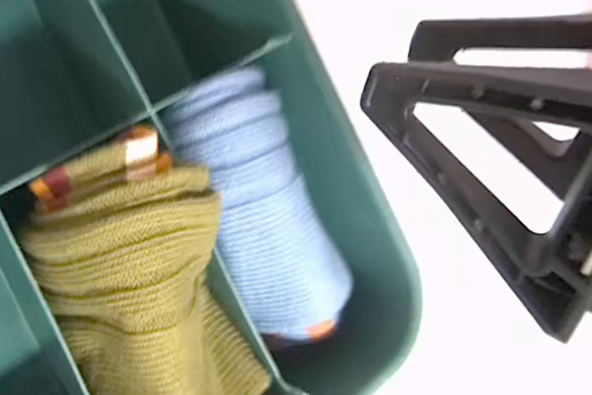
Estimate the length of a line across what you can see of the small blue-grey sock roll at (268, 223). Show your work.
Real size ≈ 9.5 cm
Edge pixels: (211, 78), (312, 334)
Size in pixels = √((312 - 211)² + (334 - 78)²) = 275 px
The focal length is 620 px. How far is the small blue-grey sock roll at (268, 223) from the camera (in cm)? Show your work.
Distance from the camera = focal length · real size / size in pixels = 620 · 9.5 / 275 = 21.4 cm
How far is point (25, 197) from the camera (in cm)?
20.8
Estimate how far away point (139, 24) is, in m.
0.290
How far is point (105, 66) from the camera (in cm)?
23.4
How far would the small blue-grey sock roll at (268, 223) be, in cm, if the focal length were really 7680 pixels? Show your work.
Distance from the camera = focal length · real size / size in pixels = 7680 · 9.5 / 275 = 265.3 cm
